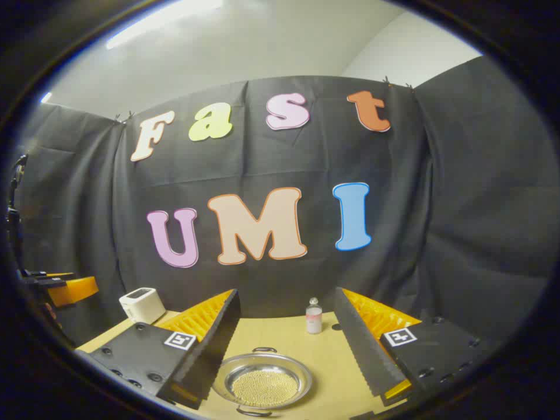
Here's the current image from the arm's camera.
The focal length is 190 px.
Find the distance between pixel (x=187, y=118) and the camera. A rough figure will do.
~74 cm
I need to know: is pixel (x=149, y=202) over 40 cm from the camera? (yes/no)
yes
Find the distance between pixel (x=425, y=249) and the camera. A rough figure will do.
~69 cm
What's the distance from my viewpoint to pixel (x=150, y=235)? A rough figure will do.
~73 cm
From pixel (x=149, y=202), how far is pixel (x=246, y=114)? A rough figure will do.
~64 cm
So how far away from us is pixel (x=424, y=216) in this picture? A rough figure will do.
~69 cm
What's the distance to pixel (x=246, y=114) from the camera position? A rough figure will do.
~73 cm
